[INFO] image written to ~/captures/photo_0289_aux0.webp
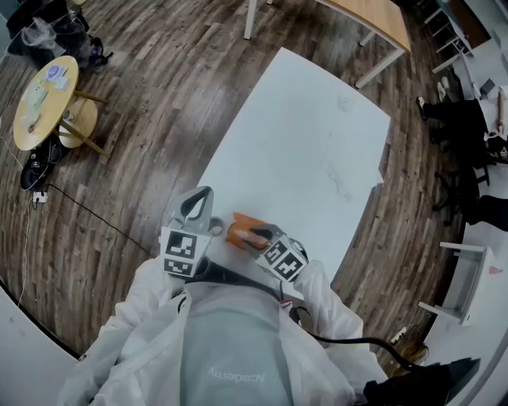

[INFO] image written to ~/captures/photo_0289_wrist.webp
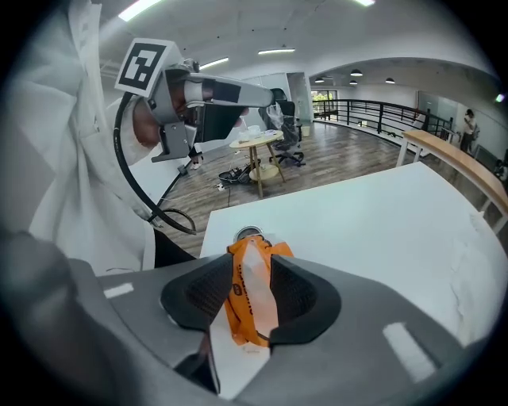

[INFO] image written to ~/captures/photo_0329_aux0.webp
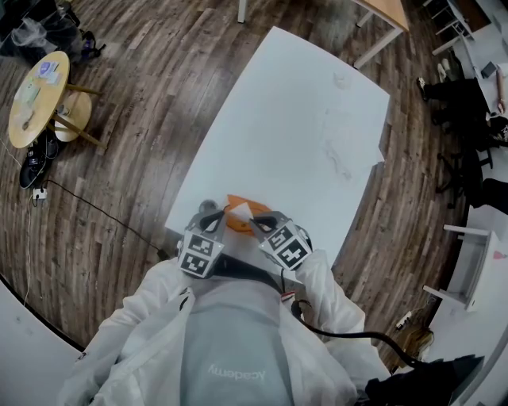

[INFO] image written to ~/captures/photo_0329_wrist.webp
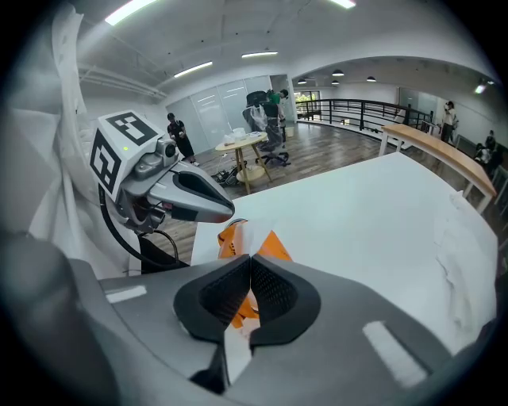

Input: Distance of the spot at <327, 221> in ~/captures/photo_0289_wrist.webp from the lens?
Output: Roughly 8.8 inches
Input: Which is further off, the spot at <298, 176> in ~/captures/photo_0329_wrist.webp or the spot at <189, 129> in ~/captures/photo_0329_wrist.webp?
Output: The spot at <189, 129> in ~/captures/photo_0329_wrist.webp
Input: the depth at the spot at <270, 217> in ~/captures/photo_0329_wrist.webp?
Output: Roughly 10.9 inches
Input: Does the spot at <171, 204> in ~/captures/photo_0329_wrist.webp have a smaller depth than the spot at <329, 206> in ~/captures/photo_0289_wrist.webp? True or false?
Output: True
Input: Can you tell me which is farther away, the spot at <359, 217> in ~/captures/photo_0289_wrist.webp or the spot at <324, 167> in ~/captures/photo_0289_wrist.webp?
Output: The spot at <324, 167> in ~/captures/photo_0289_wrist.webp
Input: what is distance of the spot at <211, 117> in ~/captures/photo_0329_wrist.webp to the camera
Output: Roughly 149.2 inches
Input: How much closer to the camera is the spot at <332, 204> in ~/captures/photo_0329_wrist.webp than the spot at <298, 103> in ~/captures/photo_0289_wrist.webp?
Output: 142.8 inches
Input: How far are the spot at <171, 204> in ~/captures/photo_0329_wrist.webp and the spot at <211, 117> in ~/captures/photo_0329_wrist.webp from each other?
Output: Roughly 197.7 inches
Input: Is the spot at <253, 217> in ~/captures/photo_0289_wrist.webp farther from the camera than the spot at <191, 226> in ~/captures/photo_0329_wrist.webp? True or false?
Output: False
